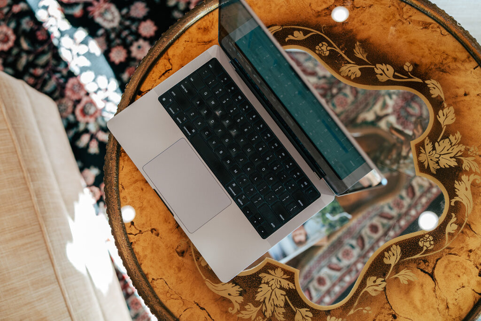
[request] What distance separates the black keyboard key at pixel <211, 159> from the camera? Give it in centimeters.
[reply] 63.4 centimeters
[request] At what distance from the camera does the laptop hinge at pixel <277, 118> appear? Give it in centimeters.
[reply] 63.8 centimeters
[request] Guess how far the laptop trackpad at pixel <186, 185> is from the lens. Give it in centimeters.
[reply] 63.5 centimeters
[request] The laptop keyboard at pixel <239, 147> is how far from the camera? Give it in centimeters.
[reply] 63.7 centimeters
